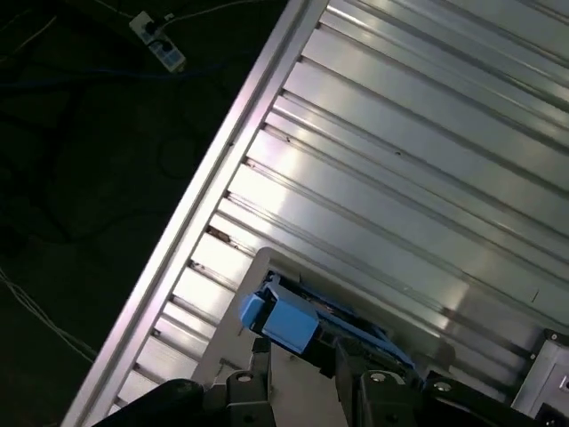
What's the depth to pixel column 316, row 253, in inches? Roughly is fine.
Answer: approx. 14 inches
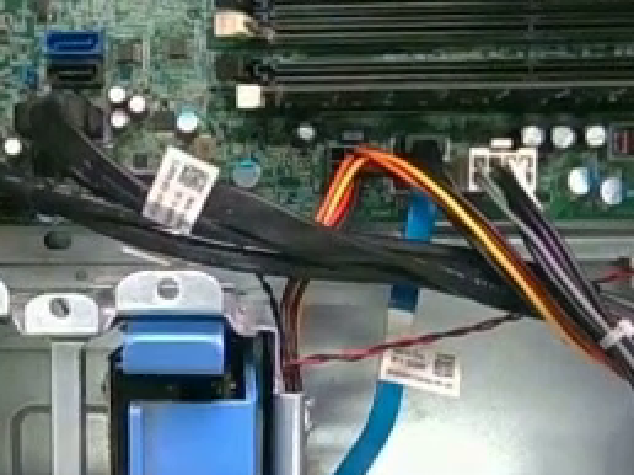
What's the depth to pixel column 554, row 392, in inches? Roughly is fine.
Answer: approx. 13 inches
